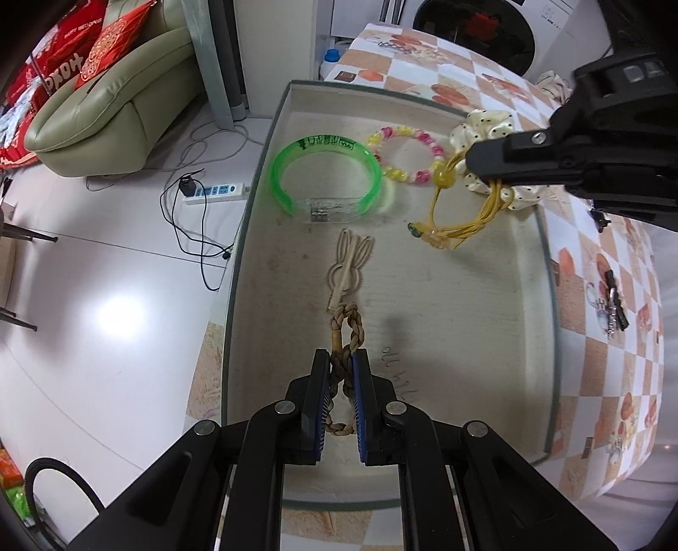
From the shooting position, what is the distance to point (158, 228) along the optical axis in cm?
72.7

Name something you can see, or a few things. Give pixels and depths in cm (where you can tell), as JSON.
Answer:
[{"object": "yellow cord bracelet", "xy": [456, 211]}, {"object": "braided brown bracelet", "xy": [345, 339]}, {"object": "tray", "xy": [254, 237], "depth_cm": 14.6}]

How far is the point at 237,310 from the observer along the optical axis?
0.430 ft

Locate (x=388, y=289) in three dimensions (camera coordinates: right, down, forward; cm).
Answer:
(2.9, 0.0, 16.1)

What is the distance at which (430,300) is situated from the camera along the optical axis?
0.163 metres

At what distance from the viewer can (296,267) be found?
158 millimetres

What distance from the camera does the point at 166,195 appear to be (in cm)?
75.2

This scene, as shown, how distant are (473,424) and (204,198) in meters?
0.905

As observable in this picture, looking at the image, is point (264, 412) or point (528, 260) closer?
point (264, 412)

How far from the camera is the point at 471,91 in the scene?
0.252 metres

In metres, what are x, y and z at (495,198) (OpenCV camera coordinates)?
(0.069, -0.041, 0.098)

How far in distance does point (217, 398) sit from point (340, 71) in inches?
13.39

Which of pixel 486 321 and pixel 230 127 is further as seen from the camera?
pixel 230 127

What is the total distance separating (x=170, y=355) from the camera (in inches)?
25.34

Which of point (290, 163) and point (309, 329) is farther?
point (290, 163)

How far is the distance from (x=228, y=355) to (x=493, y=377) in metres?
0.169

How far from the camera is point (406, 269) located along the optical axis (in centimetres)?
16.6

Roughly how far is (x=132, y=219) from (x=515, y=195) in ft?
3.590
